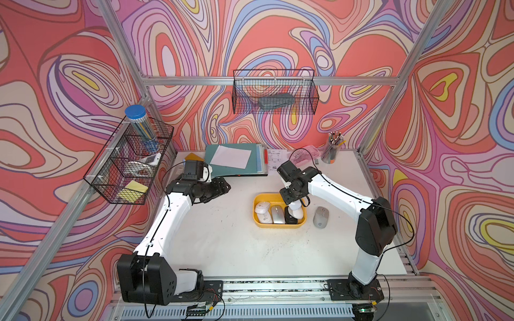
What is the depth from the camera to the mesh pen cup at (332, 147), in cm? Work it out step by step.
Physical size ≈ 19.3 cm
Edges: (327, 163), (337, 131)
Apparent size = √((337 − 327)² + (163 − 131)²) = 34 px
Focal length ≈ 200 px
Distance = focal length × physical size ÷ apparent size = 200 × 19.3 ÷ 34 = 113.5 cm
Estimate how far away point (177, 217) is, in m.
0.50
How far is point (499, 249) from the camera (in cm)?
54.5
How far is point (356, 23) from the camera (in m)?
0.77
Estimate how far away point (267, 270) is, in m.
0.81
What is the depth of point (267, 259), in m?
0.83
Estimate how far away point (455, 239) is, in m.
0.67
